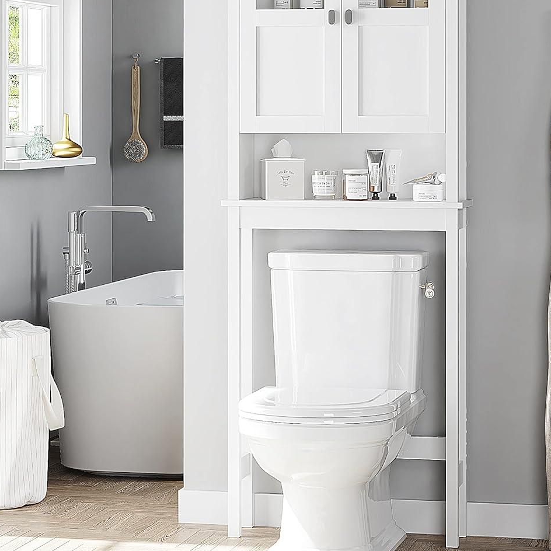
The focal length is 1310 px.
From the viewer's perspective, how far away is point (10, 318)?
16.4 feet

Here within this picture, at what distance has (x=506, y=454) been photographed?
395 cm

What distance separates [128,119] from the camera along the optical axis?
581 cm

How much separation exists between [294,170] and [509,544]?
1.25 metres

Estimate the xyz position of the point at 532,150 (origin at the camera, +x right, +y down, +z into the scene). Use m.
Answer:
(0.75, -0.36, 3.84)

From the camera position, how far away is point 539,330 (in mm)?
3891

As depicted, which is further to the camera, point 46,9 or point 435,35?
point 46,9

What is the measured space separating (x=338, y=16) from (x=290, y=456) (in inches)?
48.7

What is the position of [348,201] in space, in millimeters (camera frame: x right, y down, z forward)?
(209, -211, 3754)

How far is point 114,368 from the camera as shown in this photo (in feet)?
15.1

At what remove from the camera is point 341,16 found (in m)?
3.70

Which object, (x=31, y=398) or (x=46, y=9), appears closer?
(x=31, y=398)

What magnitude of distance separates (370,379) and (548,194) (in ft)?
2.45

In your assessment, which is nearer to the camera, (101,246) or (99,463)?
(99,463)

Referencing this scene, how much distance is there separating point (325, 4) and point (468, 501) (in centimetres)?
153

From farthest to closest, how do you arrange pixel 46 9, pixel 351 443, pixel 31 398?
1. pixel 46 9
2. pixel 31 398
3. pixel 351 443

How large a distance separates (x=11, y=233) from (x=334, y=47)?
180cm

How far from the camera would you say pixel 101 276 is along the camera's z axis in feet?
18.9

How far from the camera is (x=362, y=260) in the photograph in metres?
3.75

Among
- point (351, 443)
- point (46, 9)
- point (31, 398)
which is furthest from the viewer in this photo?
point (46, 9)

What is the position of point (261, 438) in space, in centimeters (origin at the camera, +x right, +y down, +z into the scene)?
(-4, 43, 347)

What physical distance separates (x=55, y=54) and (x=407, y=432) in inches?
95.6

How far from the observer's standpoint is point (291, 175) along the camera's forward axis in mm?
3844
